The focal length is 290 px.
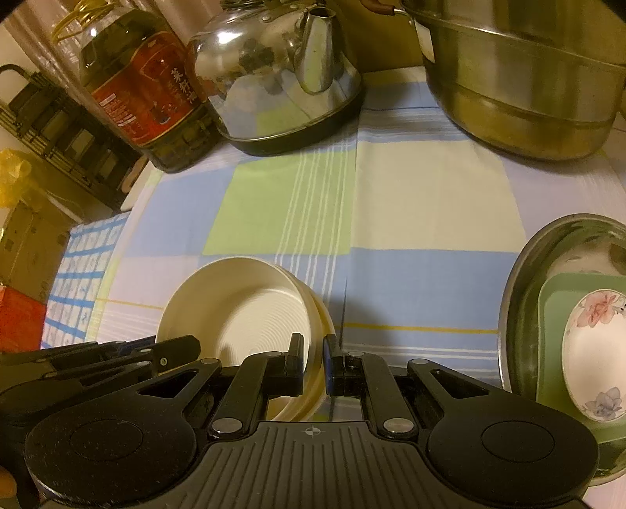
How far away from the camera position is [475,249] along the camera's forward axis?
0.747 ft

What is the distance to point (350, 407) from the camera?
0.679 ft

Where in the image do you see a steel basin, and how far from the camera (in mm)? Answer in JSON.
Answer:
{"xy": [524, 282], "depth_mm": 174}

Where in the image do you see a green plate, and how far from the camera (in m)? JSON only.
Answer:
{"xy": [556, 313], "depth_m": 0.172}

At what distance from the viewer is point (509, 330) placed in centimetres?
16.2

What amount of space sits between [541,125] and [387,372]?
0.276 metres

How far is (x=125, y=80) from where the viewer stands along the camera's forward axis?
0.901 feet

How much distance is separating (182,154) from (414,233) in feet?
1.229

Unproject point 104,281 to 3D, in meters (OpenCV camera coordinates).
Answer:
(-0.334, 0.017, 0.388)

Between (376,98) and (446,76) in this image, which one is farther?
(376,98)

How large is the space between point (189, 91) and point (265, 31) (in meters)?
0.177

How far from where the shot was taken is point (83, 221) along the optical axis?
148.3cm

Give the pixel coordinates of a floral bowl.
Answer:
(595,345)

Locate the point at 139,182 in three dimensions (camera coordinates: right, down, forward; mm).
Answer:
(-846, -437, 1212)

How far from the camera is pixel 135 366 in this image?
0.125m

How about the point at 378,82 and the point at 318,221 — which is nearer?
the point at 318,221

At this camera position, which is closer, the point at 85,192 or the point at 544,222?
the point at 544,222

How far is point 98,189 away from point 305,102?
79.54 inches

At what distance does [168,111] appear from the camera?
34.8 cm

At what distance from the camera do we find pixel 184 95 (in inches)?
13.79
